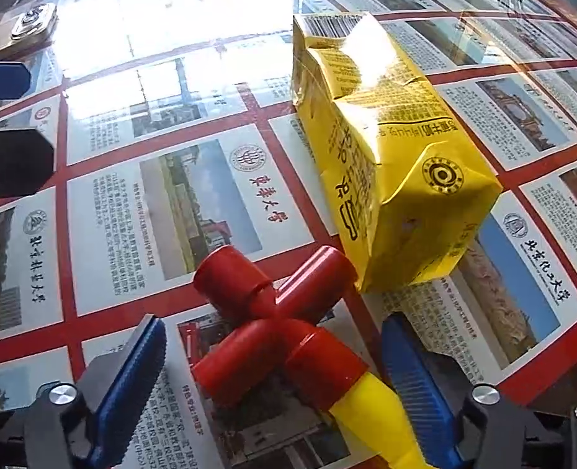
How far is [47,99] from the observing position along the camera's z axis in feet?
0.654

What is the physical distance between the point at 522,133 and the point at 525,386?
0.147m

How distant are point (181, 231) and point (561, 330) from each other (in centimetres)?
16.8

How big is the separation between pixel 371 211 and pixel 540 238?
109 millimetres

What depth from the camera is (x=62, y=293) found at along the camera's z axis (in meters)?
0.134

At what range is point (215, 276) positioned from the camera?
0.391ft

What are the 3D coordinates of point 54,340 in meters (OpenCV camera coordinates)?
(-0.090, 0.042, 0.123)

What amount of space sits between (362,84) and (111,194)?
0.385 feet

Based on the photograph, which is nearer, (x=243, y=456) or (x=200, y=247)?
(x=243, y=456)

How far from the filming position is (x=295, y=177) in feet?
0.548

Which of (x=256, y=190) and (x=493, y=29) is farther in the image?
(x=493, y=29)

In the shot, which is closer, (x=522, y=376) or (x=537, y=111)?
(x=522, y=376)

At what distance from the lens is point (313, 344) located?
0.347ft

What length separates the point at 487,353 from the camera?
0.126 metres

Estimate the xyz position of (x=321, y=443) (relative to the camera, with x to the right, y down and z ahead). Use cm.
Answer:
(1.1, 6.8, 11.1)

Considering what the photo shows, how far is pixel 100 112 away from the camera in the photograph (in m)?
0.190

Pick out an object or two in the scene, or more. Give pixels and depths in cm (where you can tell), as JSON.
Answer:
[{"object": "glass tabletop", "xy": [174, 11]}, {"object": "crumpled yellow drink carton", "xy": [385, 154], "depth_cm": 10.0}]

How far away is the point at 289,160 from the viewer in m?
0.172
